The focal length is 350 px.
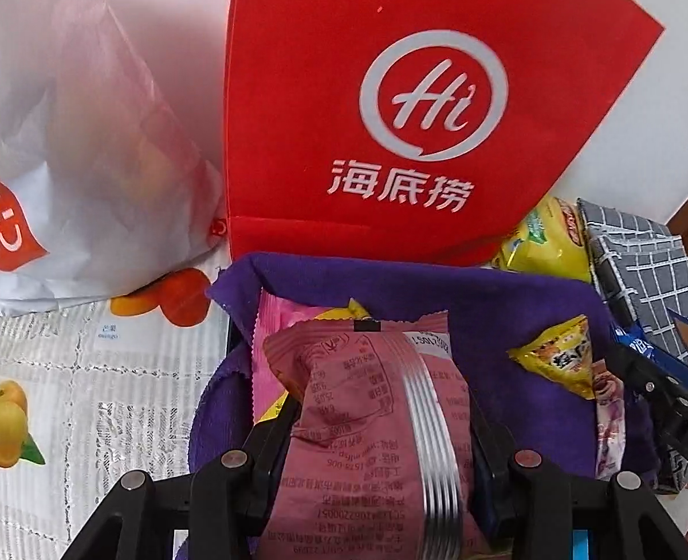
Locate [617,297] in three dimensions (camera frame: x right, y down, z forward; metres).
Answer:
(0.269, 0.013, 0.271)

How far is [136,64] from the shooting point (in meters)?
0.16

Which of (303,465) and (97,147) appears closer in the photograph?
(303,465)

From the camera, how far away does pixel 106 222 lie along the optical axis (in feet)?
0.55

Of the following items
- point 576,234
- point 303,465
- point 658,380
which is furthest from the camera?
point 576,234

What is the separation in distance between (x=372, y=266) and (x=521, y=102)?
0.15 m

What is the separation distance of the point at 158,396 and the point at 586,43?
32.9 cm

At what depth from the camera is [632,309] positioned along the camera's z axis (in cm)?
25.2

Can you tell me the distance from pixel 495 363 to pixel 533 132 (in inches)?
6.85

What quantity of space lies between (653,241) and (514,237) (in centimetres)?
25.6

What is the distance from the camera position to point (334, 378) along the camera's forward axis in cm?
9.8

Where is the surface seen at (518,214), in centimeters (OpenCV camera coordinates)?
(13.2, -5.2, 24.3)

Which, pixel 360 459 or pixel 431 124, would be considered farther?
pixel 431 124

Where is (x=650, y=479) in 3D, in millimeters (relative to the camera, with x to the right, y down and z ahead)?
(252, 164, 173)

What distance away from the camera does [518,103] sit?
0.551 ft

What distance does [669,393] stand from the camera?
106 millimetres

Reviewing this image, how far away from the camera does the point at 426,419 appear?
3.28 inches

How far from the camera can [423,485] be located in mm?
71

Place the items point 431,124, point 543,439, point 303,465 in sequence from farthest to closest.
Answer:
point 543,439 > point 431,124 > point 303,465

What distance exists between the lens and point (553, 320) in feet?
0.93

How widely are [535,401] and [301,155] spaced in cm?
24.7

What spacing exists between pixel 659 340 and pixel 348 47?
431mm
